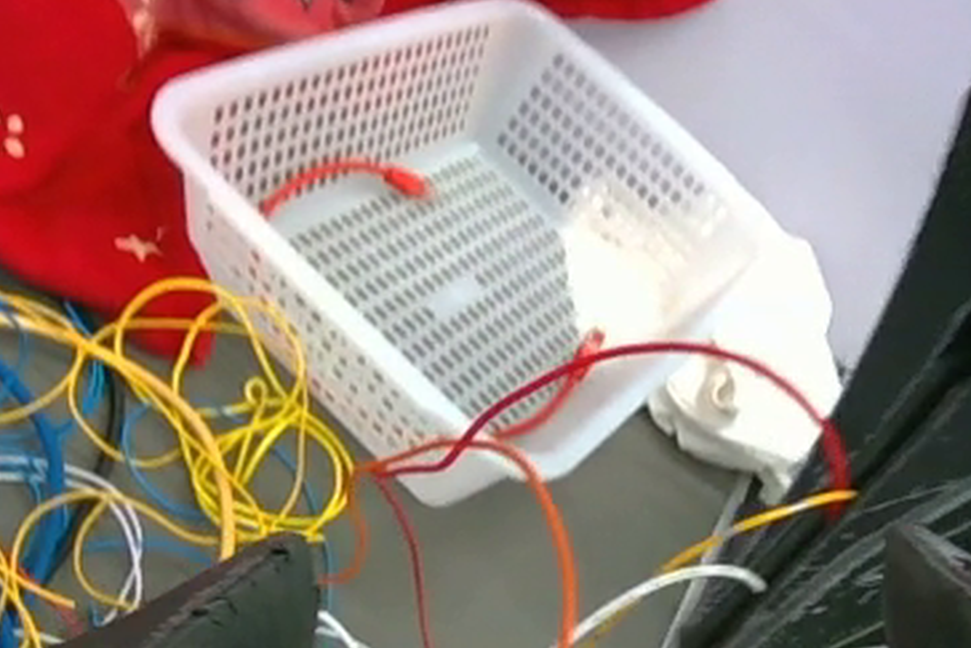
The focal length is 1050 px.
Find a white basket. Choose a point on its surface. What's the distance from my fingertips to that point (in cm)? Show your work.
Where the fingertips would meet: at (593, 555), depth ~ 14.9 cm
White basket: at (582, 217), depth ~ 75.9 cm
Ahead = object depth - fingertip depth = 75.9 - 14.9 = 61.0 cm
Right of the fingertips ~ -0.4 cm
Down from the fingertips ~ -16.7 cm
Straight-line distance = sqrt(ahead**2 + right**2 + down**2) = sqrt(61.0**2 + (-0.4)**2 + (-16.7)**2) = 63.2 cm
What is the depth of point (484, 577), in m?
0.552
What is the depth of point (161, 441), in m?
0.492
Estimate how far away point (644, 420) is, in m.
0.697
